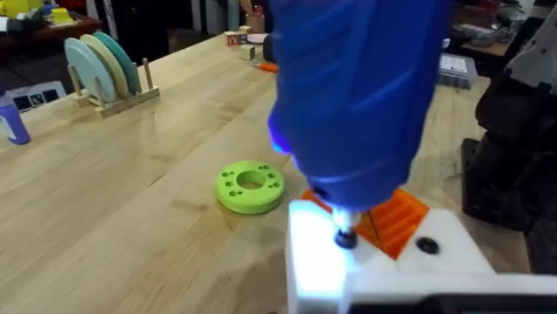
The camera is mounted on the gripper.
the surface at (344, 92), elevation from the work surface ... 252 millimeters.
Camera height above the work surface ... 285 millimeters.
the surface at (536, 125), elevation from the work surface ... 123 millimeters.
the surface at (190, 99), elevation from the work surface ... 0 millimeters.
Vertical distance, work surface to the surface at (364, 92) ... 253 millimeters.
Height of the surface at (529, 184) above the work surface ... 37 millimeters.
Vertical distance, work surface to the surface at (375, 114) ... 247 millimeters.
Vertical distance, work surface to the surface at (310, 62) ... 258 millimeters.
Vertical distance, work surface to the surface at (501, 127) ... 109 millimeters.
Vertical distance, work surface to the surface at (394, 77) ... 257 millimeters.
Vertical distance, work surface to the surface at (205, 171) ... 0 millimeters.
